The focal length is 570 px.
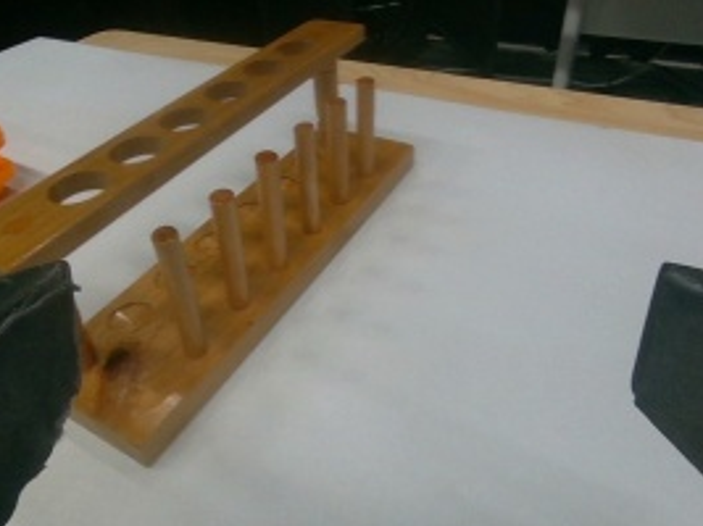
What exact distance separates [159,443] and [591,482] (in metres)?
0.150

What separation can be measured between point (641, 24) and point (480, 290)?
61.44 inches

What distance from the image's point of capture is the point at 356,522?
191 millimetres

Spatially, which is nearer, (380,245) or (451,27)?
(380,245)

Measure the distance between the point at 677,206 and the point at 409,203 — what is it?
141 mm

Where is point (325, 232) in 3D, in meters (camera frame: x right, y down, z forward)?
(-0.014, -0.015, 0.289)

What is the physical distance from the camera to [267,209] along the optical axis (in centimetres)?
24.5

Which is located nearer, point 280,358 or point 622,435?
point 622,435

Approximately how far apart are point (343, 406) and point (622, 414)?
10.2 cm

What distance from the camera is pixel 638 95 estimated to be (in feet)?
5.903

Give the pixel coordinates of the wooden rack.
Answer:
(254, 201)

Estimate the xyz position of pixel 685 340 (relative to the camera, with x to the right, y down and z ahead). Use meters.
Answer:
(0.045, 0.010, 0.081)

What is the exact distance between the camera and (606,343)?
0.247 m

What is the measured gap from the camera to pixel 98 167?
0.210 metres

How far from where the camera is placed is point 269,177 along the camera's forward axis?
235mm

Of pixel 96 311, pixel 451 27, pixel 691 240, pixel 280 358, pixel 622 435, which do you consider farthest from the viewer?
pixel 451 27

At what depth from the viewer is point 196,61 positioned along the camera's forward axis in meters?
0.585

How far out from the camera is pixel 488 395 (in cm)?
22.8
